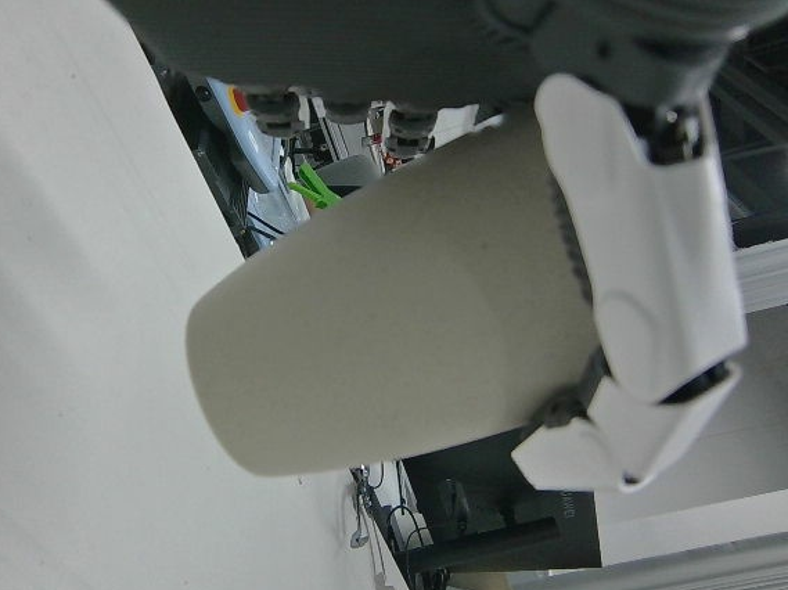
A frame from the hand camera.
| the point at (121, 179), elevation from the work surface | 0 inches |
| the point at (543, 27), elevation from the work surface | 9 inches |
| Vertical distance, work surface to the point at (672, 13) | 9 inches |
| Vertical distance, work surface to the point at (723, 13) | 9 inches |
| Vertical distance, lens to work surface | 8 inches |
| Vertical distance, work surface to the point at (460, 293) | 8 inches |
